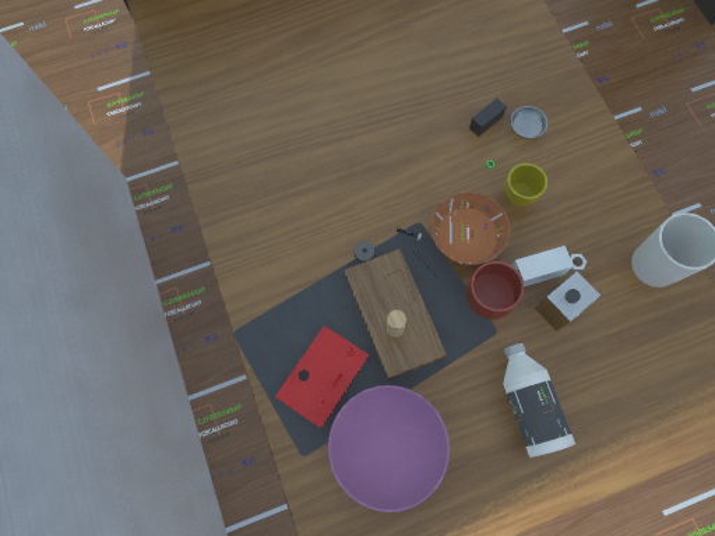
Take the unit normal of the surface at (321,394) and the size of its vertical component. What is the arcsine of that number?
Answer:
about 89 degrees
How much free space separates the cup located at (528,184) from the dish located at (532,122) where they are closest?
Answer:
about 76 millimeters
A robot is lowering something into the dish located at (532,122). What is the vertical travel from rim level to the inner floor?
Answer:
about 10 millimeters
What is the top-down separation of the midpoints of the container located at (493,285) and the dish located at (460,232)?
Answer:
about 108 millimeters
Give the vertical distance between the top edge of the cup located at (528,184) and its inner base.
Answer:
about 47 millimeters
